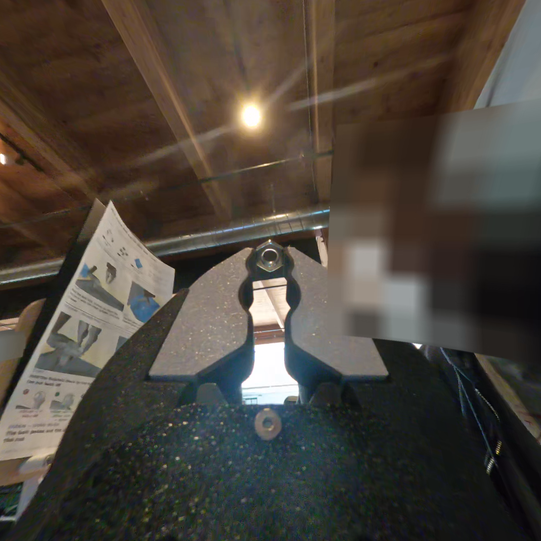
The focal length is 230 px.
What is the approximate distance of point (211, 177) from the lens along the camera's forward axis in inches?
88.35

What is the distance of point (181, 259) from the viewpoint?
3.181 metres

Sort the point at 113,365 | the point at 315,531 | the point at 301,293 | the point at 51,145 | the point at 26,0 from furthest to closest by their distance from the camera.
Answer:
the point at 51,145
the point at 26,0
the point at 301,293
the point at 113,365
the point at 315,531

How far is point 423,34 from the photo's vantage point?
1817mm

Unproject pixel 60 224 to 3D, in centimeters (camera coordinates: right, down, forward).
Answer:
(-291.0, -64.3, 314.9)

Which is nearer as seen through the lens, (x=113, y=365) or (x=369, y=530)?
(x=369, y=530)

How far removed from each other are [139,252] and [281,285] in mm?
4199

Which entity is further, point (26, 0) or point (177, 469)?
point (26, 0)

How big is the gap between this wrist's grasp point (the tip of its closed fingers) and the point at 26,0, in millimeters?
2884

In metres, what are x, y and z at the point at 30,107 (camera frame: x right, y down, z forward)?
(-2.075, -1.414, 1.965)

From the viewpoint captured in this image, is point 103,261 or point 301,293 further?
point 103,261

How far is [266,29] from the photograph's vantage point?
1731 millimetres

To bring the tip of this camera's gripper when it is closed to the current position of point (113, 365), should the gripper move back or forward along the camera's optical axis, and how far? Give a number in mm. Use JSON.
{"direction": "back", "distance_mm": 78}

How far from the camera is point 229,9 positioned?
1.639 metres

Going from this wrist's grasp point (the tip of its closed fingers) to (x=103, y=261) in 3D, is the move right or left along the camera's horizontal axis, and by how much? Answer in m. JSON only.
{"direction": "left", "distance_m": 0.338}

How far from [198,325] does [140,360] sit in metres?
0.019

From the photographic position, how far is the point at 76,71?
1.893m

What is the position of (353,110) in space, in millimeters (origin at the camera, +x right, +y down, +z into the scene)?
(812, -1570, 2221)

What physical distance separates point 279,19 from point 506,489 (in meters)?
2.573

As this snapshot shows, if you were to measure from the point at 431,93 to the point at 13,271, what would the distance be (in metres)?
5.228

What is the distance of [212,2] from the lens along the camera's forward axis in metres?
1.609

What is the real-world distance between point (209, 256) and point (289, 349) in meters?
3.168

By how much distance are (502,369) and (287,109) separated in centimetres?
251.5

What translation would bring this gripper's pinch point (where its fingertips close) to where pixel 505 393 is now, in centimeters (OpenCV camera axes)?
(29.6, 16.6, 14.3)

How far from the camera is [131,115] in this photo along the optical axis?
7.108 ft

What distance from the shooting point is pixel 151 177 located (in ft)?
8.802

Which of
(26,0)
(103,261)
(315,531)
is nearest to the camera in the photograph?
(315,531)
